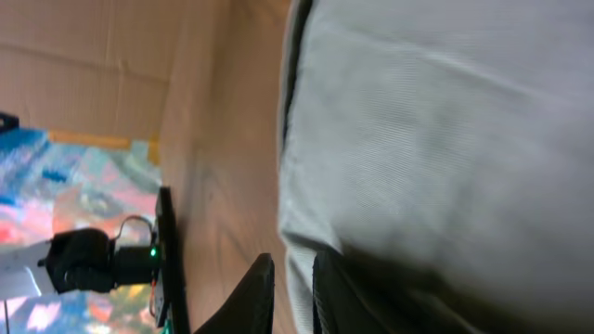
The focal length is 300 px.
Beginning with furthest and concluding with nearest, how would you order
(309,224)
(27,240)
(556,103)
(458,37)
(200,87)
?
(27,240) → (200,87) → (309,224) → (458,37) → (556,103)

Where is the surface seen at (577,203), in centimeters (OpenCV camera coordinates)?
(7.6, 1.0, 8.1)

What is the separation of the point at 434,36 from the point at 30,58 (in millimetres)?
1010

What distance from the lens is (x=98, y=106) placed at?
892 millimetres

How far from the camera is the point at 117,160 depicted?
1.006 metres

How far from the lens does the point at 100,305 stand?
1.359 meters

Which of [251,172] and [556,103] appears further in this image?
[251,172]

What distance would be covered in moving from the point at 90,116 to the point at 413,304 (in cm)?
104.2

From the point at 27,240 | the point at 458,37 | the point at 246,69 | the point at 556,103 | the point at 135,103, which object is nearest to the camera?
the point at 556,103

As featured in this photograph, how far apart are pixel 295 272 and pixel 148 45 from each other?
2.901ft

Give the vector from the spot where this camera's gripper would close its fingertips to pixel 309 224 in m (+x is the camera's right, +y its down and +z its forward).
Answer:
(0.009, 0.000, 0.086)

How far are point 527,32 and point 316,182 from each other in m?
0.117

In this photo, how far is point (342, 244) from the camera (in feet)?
0.510

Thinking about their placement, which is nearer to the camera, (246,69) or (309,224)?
(309,224)

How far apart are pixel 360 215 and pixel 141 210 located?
1.143 metres

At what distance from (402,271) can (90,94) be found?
1008 mm

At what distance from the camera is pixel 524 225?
90 millimetres

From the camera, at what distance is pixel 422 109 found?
0.405 ft

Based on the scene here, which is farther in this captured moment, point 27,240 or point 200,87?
point 27,240

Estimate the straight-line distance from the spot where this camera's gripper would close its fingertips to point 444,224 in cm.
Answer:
6.0

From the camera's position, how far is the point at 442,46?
0.391ft

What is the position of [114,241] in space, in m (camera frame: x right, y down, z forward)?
(-0.305, 0.129, 0.507)

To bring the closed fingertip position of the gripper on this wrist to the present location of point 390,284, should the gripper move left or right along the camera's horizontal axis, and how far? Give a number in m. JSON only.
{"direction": "right", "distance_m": 0.041}

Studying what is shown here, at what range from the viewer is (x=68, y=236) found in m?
0.461

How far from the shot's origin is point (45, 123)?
0.865m

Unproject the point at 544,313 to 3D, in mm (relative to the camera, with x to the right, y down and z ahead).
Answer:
(70, 42, 84)

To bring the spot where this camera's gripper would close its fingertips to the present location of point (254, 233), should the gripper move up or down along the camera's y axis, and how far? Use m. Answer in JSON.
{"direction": "down", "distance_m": 0.022}
